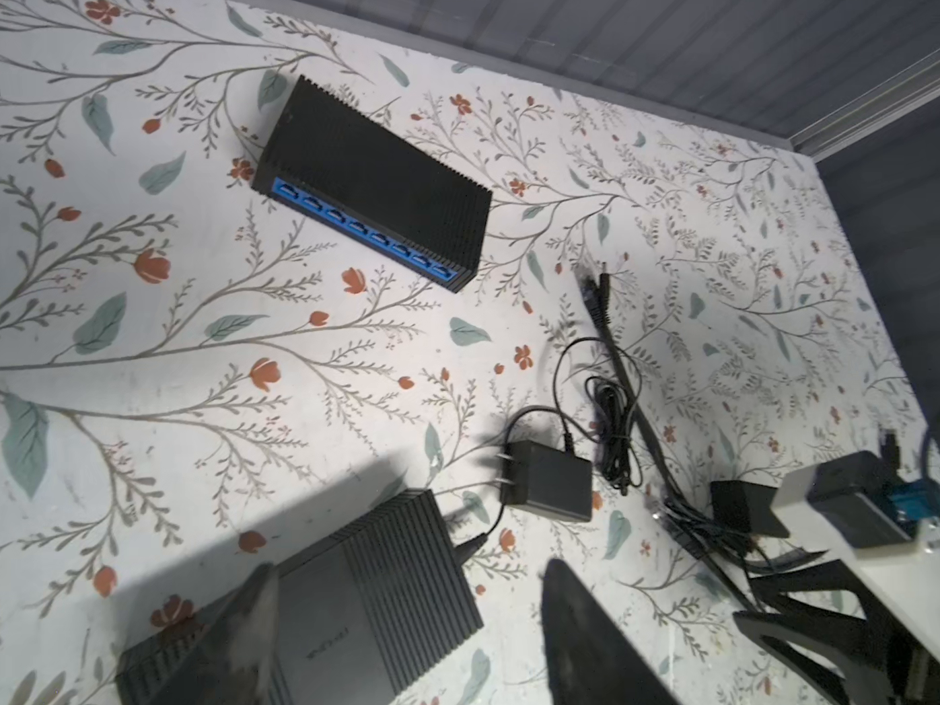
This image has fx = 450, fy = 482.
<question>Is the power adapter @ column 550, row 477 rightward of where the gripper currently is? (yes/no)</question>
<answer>yes</answer>
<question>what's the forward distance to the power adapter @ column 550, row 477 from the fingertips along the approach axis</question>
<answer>0.137m along the approach axis.</answer>
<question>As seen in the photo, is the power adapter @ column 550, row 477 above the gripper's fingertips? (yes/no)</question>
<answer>Yes.</answer>
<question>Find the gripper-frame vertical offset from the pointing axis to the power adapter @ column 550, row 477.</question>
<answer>It's 0.103m down in the gripper's frame.</answer>
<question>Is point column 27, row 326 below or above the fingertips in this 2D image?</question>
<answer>In the 2D image, point column 27, row 326 is above the fingertips.</answer>
